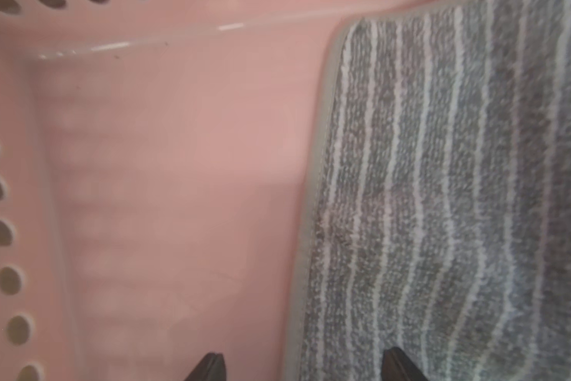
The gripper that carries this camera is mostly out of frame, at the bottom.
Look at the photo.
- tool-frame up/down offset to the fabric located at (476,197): up: 4.8 cm
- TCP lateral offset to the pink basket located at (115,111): left: 7.5 cm
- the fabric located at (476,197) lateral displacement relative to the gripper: right: 7.5 cm
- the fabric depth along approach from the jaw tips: 3.4 cm
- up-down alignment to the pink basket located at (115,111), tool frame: up: 7.6 cm
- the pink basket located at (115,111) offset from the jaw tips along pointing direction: 5.4 cm
